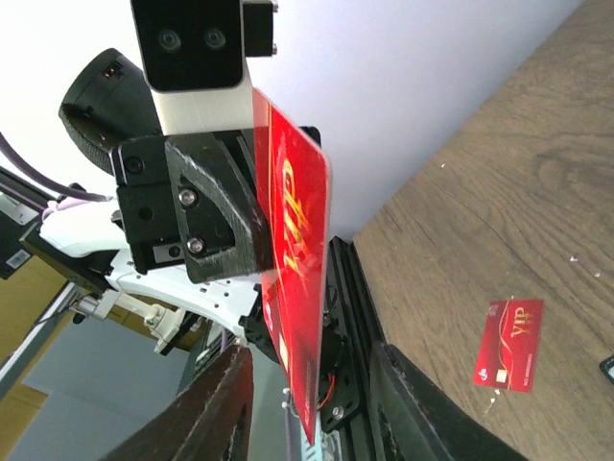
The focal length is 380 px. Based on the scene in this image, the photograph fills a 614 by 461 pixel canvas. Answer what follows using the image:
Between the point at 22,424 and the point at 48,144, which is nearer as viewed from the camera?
the point at 48,144

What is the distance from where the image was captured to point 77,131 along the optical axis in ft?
0.739

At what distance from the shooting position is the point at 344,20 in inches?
24.18

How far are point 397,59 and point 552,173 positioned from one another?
1.140 ft

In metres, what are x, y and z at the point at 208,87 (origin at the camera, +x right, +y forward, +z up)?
(-0.043, 0.168, 0.064)

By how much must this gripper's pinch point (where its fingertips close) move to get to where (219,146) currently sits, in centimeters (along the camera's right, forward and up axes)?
(-3.6, 5.3, 6.8)

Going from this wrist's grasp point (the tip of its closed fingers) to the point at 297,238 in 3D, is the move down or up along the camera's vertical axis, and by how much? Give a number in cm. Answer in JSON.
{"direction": "up", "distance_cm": 3.3}

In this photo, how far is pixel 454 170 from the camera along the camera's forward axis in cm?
56.7

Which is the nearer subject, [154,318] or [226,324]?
[226,324]

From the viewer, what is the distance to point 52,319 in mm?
772

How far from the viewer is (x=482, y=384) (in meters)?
0.335

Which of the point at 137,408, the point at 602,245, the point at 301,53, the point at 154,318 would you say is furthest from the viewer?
the point at 137,408

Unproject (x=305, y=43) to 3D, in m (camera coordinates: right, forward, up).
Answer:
(0.001, 0.629, 0.315)

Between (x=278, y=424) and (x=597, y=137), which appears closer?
(x=597, y=137)

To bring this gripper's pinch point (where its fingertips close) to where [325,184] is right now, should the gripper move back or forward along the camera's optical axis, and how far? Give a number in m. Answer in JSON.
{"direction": "back", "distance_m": 0.030}

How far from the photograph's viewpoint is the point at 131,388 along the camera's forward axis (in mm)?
3297

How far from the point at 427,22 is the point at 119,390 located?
3646 millimetres

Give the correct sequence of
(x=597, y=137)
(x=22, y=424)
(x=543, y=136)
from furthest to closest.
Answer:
(x=22, y=424) > (x=543, y=136) > (x=597, y=137)

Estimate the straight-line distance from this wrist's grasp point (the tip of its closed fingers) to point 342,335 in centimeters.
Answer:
44.8

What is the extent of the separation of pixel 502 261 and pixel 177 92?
0.364 metres

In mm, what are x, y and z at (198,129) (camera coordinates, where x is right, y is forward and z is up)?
(-50, 173, 47)

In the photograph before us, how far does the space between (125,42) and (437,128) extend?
21.84 inches

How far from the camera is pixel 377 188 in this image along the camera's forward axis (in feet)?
2.460

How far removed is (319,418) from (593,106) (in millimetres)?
490

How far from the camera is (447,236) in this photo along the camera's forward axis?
0.492 meters

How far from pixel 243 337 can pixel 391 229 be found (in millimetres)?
299

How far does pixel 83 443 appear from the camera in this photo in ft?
9.497
